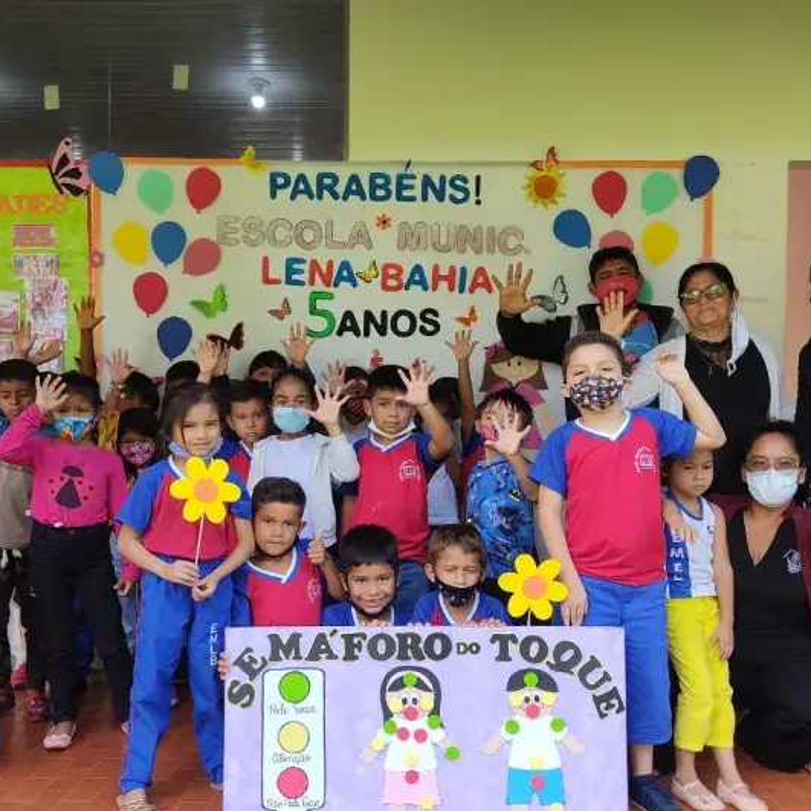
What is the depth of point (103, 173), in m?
4.898
